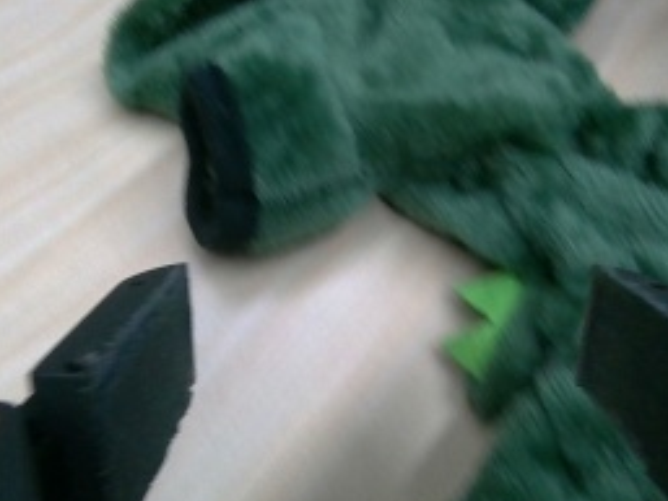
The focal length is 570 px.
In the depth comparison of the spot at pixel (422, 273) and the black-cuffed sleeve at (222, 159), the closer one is the black-cuffed sleeve at (222, 159).
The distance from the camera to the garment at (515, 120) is one hundred sixty-one millimetres.
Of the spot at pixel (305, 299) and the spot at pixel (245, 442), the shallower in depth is the spot at pixel (245, 442).
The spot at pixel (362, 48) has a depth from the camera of one hundred seventy-three millimetres.
